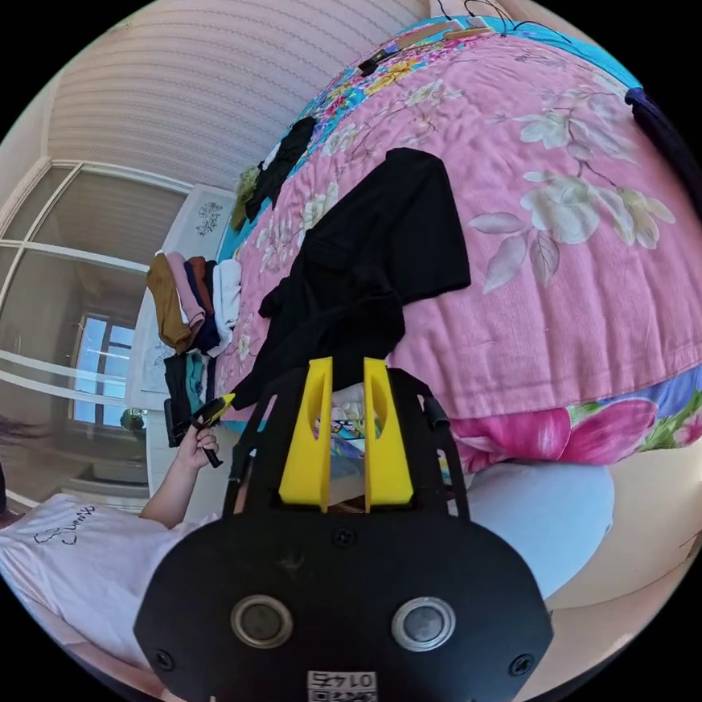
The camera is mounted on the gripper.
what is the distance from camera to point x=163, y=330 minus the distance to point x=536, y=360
Subtracting the depth of point x=536, y=360 from that of point x=163, y=330 gives 470 millimetres.
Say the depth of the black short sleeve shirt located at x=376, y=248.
From the viewpoint of this photo, the black short sleeve shirt located at x=376, y=248 is 249 millimetres away.
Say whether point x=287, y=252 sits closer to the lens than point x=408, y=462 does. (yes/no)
No.
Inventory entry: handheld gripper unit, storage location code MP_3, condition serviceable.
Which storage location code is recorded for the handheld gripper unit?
MP_3
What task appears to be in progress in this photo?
Folding or arranging clothes
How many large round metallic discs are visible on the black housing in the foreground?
There are two large round metallic discs on the housing.
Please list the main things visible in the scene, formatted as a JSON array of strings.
["black garment", "pink floral bedding", "stacked clothes", "person in a white shirt", "black and yellow gripper", "glass panels with white frames", "patterned wall"]
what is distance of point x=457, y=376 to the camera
Looking through the camera, point x=457, y=376 is about 172 millimetres away.
